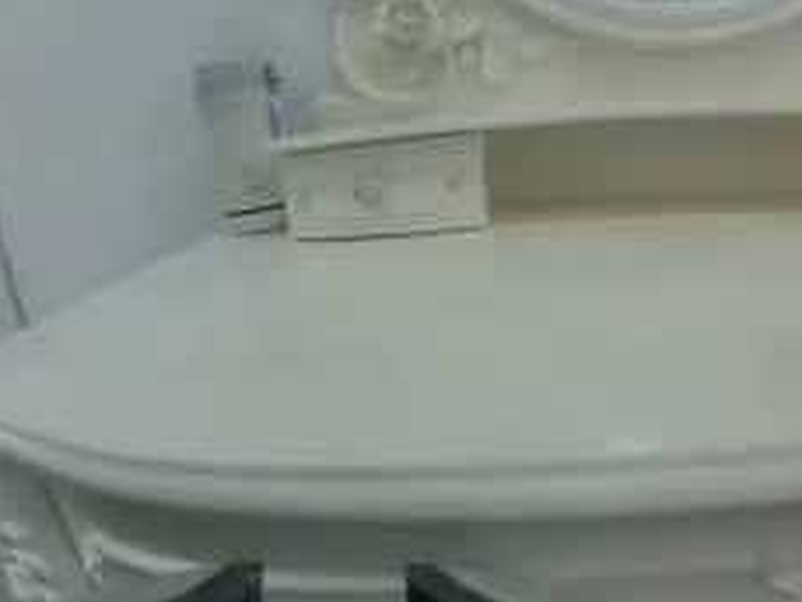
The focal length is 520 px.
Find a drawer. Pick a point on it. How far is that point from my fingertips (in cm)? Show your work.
Where the fingertips would meet: pixel (298, 556), depth ≈ 10.7 cm
Drawer: pixel (401, 187), depth ≈ 41.1 cm
Forward = object depth - fingertip depth = 41.1 - 10.7 = 30.4 cm
Right of the fingertips ≈ 6.3 cm
Down from the fingertips ≈ -15.0 cm
Total distance = √(forward² + right² + down²) = √(30.4² + 6.3² + (-15.0)²) = 34.5 cm
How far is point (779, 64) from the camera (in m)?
0.366
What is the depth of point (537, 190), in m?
0.431
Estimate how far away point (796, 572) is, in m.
0.145
